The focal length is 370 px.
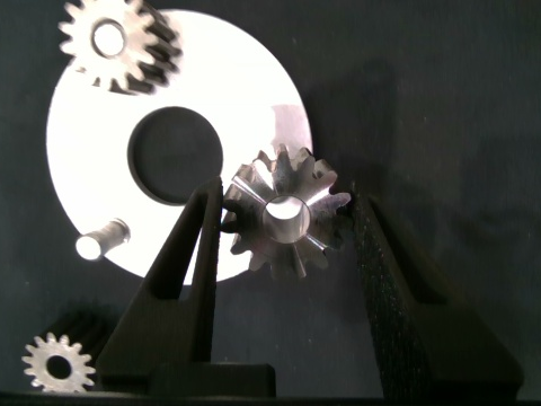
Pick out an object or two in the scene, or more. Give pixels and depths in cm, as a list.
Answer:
- gear [283, 214]: 11.4 cm
- white disc [97, 147]: 17.6 cm

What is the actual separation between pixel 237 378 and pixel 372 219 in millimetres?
59

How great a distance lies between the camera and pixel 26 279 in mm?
206

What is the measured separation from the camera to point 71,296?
0.21m

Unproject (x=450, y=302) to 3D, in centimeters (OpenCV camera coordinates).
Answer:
(3.7, 2.1, 7.8)

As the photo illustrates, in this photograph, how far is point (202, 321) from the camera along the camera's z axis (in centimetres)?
7.3

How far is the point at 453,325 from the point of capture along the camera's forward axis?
0.07 m

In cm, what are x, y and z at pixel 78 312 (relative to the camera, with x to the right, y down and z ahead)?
(-11.2, 6.4, 20.7)

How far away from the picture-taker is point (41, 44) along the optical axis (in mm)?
175

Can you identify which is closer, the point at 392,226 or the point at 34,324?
the point at 392,226

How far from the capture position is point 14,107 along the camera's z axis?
0.18 meters

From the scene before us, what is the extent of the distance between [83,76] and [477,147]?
0.19 metres

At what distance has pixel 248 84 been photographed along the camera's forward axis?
0.17m

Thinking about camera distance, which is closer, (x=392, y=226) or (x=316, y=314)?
(x=392, y=226)

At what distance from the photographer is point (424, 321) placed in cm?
7.4

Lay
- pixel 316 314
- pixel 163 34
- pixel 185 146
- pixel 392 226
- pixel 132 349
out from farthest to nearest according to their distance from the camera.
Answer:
pixel 316 314 > pixel 185 146 > pixel 163 34 > pixel 392 226 > pixel 132 349

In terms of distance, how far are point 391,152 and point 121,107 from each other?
0.13 meters
